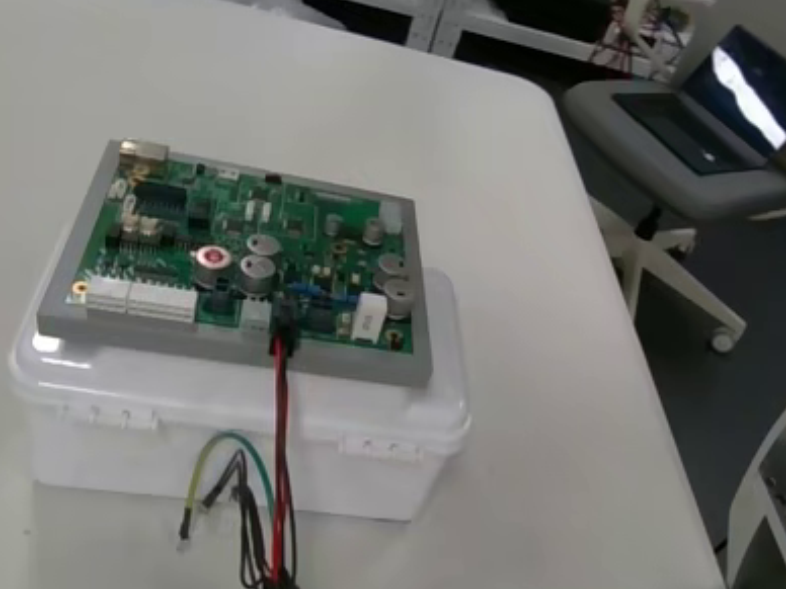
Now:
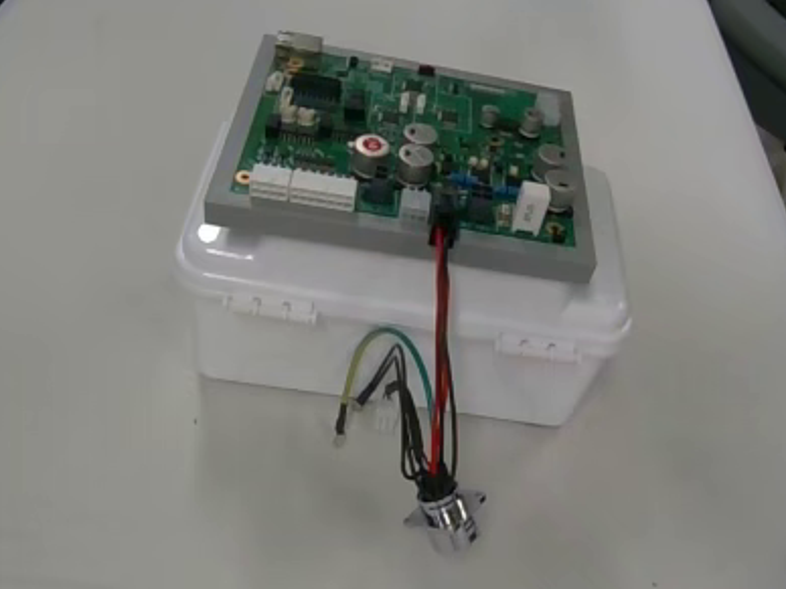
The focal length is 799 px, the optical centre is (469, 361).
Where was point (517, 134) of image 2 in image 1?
[360, 242]
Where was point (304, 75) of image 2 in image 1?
[149, 183]
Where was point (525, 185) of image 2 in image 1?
[363, 296]
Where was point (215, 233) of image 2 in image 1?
[50, 343]
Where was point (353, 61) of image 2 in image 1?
[200, 169]
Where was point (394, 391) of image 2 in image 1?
[236, 497]
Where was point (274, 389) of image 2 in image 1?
[115, 494]
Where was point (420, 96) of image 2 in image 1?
[266, 204]
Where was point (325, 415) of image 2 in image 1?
[169, 520]
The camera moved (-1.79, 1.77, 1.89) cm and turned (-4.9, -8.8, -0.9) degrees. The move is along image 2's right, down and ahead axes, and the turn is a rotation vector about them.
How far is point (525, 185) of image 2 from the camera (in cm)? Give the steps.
Match in image 1: (363, 296)
Lens distortion: small
With the camera's turn undone = (363, 296) rotated by (4.9, 8.8, 0.9) degrees = (488, 227)
Parallax in y = 227 − 185 = 42 px
Pixels from centre = 227 − 361 = -134 px
Depth = (focal length × move down − pixels from centre × move ahead) ÷ parallax = (799 × 1.77 − (-134) × 1.89) ÷ 42 = (1414.23 − (-253.26)) ÷ 42 = 1667.49 ÷ 42 = 39.7 cm
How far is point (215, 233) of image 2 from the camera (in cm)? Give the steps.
Match in image 1: (50, 343)
Lens distortion: small
With the camera's turn undone = (50, 343) rotated by (4.9, 8.8, 0.9) degrees = (195, 272)
Parallax in y = 272 − 233 = 39 px
Pixels from centre = 272 − 361 = -89 px
Depth = (focal length × move down − pixels from centre × move ahead) ÷ parallax = (799 × 1.77 − (-89) × 1.89) ÷ 39 = (1414.23 − (-168.21)) ÷ 39 = 1582.44 ÷ 39 = 40.6 cm
